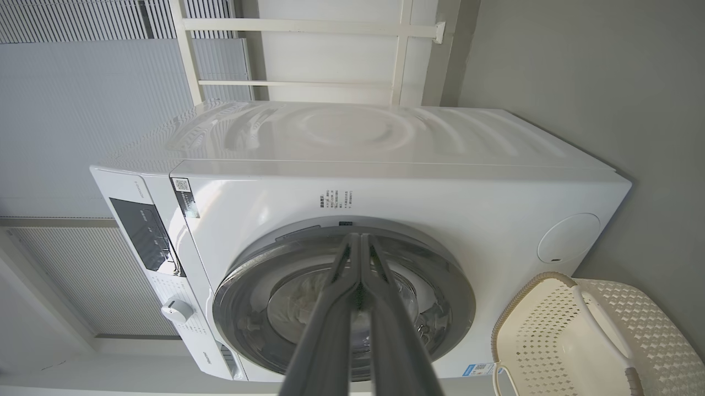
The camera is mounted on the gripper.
Quick one: depth of the spot at pixel (409,32)? A rough figure will do.
About 0.96 meters from the camera.
What's the straight distance from the spot at pixel (231,337) over to the spot at pixel (329,177)? A rough figure will do.
Roughly 0.33 meters.
Which is the closer of the two, the spot at pixel (329,177) or the spot at pixel (61,203)?
Pretty sure it's the spot at pixel (329,177).
